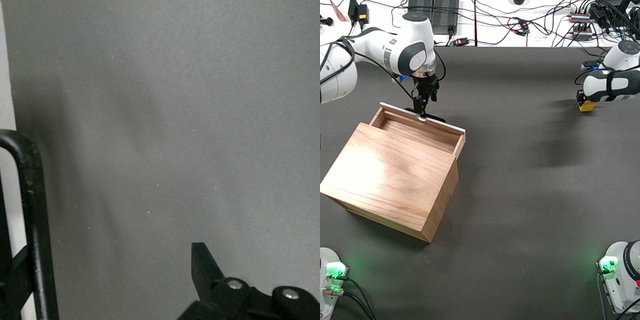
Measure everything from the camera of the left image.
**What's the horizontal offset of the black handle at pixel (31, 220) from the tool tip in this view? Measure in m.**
left 0.040 m

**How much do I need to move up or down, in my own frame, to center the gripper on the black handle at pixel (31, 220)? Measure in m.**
up 0.037 m

